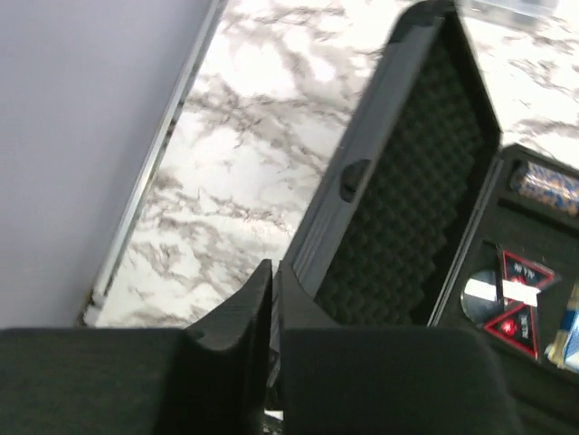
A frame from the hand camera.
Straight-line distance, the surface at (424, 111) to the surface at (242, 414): 320 millimeters.
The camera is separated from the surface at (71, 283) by 437 millimeters.
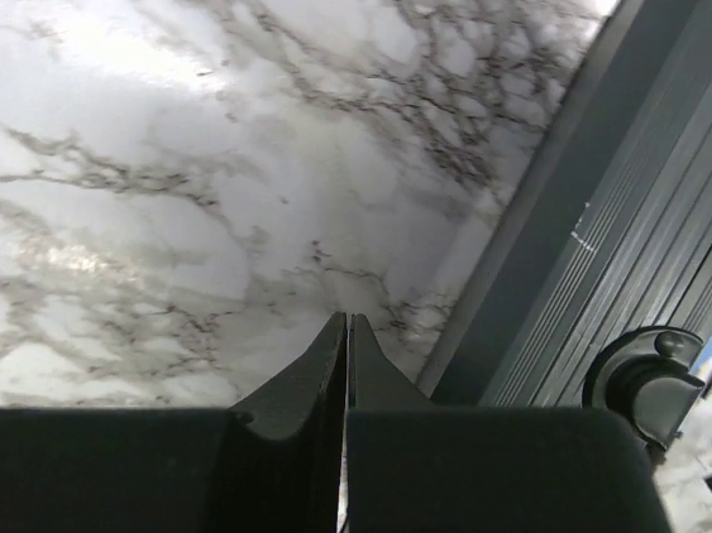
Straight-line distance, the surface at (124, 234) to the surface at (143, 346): 67 millimeters.
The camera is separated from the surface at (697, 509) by 558 millimeters.
